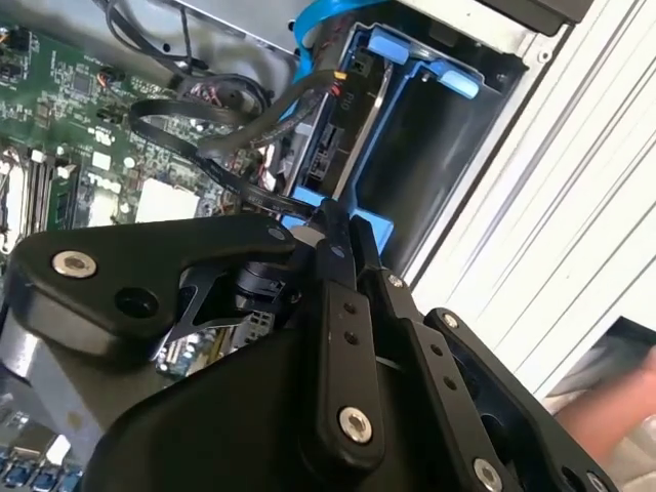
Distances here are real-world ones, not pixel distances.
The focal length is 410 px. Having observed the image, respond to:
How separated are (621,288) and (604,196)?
0.109 meters

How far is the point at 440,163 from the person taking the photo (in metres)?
0.219

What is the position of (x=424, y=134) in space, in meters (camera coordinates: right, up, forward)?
(0.061, 0.068, 0.251)

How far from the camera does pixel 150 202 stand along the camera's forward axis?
0.335 m

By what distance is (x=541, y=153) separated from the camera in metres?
0.335

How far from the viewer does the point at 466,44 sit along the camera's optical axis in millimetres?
164

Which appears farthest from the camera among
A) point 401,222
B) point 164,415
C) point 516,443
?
point 401,222

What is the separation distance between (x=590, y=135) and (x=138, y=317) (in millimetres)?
371

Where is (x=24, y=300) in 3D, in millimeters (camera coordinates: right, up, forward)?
(-49, -9, 65)

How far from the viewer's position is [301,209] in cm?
15.5

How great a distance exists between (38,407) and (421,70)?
0.632 feet

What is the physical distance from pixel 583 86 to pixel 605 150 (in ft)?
0.191

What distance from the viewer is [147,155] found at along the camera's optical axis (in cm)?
32.3

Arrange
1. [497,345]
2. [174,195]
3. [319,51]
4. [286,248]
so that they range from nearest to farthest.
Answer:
[286,248] → [319,51] → [174,195] → [497,345]

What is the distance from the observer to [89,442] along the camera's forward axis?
0.198ft

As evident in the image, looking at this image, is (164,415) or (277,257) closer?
(164,415)

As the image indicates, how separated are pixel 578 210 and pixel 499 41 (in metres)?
0.266

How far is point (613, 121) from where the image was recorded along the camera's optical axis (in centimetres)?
32.1

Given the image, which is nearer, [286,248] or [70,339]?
[70,339]

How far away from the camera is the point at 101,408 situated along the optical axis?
6.1cm

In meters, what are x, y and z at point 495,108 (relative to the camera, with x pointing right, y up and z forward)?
(0.072, 0.058, 0.171)

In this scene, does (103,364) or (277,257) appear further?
(277,257)
